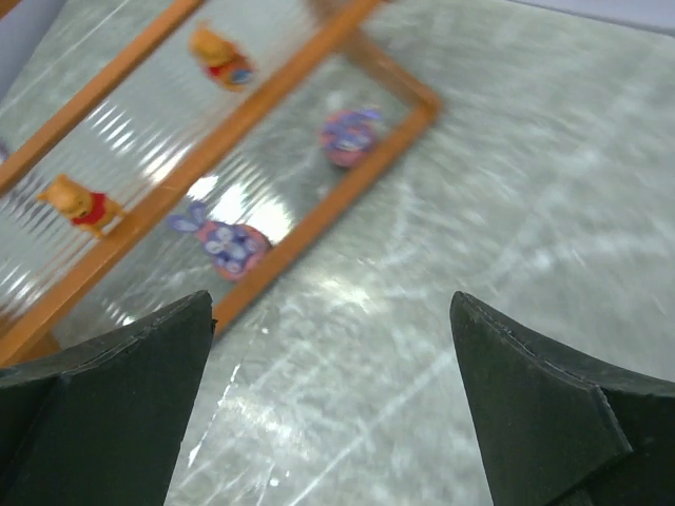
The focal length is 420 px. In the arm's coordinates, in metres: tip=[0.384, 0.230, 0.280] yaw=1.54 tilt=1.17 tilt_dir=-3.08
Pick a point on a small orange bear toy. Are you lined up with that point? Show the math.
Small orange bear toy: pixel (90, 211)
Spot straight below the gripper: (396, 346)
Gap right in the image ≈ -0.195 m
Gap up in the image ≈ 0.081 m
Image right, in the arm's axes = (cos(yaw), sin(yaw)) = (cos(1.54), sin(1.54)) = (0.031, 1.000)
Image up, in the arm's axes = (-sin(yaw), cos(yaw)) = (-1.000, 0.031)
Move = gap right × image right + gap up × image up = -0.195 × (0.031, 1.000) + 0.081 × (-1.000, 0.031) = (-0.087, -0.192) m
New position = tip + move = (0.384, 0.230) + (-0.087, -0.192) = (0.297, 0.038) m
Distance to move = √((-0.087)² + (-0.192)²) = 0.211 m
Lined up (within 0.02 m)? 0.211 ≥ 0.02, so no
